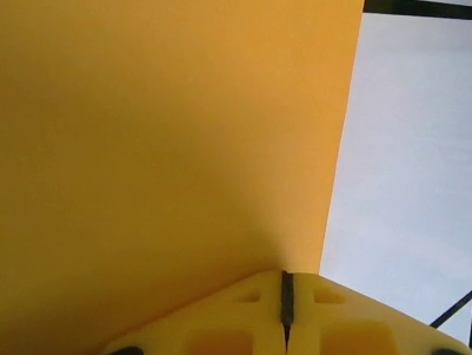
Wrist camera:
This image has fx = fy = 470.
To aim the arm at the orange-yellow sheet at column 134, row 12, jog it 0.02 meters to the left and 0.06 meters up.
